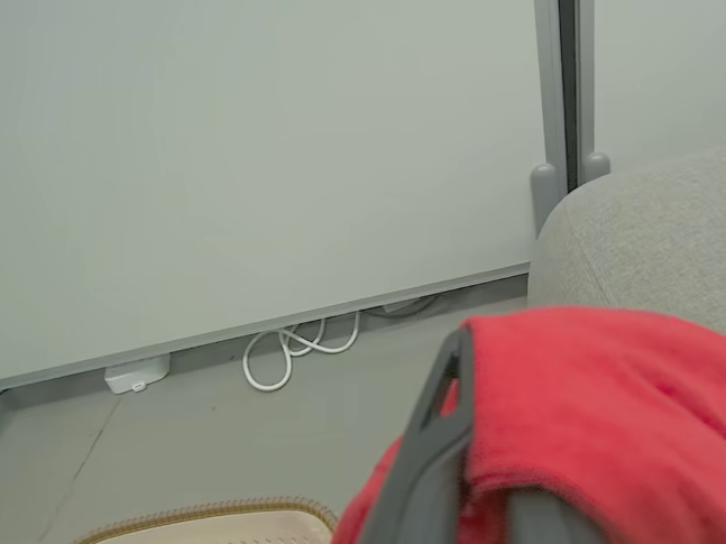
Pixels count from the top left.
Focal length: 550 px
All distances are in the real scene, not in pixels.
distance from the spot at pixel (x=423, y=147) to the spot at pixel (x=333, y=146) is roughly 11.8cm
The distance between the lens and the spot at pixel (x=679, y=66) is 68.5cm.
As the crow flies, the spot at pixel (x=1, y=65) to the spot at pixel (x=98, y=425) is 52.0cm.
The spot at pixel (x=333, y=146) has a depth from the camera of 76.5cm.
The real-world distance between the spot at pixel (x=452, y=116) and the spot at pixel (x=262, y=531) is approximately 54.3cm.
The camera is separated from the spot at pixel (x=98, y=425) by 93.6cm.
